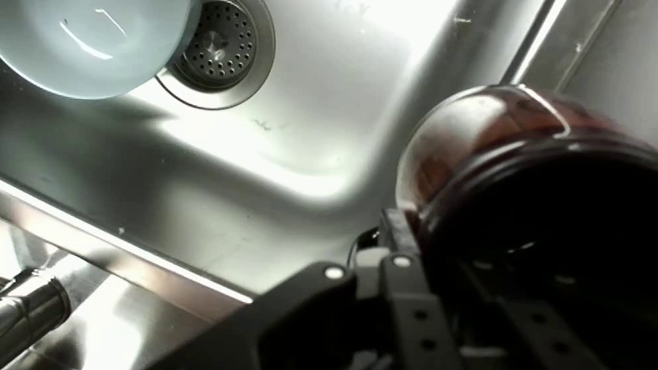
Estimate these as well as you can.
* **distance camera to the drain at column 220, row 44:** 16.7 inches
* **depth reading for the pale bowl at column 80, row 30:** 16.8 inches
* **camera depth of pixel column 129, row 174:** 16.2 inches
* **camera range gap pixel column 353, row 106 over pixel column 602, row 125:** 10.8 inches
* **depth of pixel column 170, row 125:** 17.6 inches
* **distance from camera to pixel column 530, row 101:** 6.3 inches
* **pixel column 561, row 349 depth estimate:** 3.5 inches
